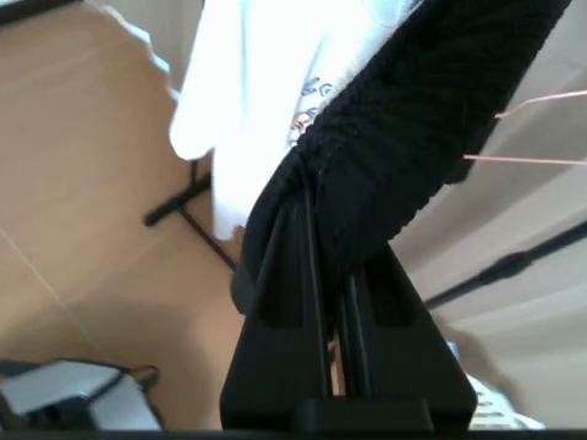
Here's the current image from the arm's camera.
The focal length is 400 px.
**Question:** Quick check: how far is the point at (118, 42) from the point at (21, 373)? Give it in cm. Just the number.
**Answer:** 140

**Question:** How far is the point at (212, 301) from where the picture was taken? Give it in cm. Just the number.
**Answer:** 131

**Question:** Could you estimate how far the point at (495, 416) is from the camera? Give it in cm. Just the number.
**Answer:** 109

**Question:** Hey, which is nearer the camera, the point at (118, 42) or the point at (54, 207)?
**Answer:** point at (54, 207)

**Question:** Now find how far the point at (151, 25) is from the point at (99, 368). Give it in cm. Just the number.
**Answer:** 124

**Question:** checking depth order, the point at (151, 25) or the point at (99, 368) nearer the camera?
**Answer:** point at (99, 368)

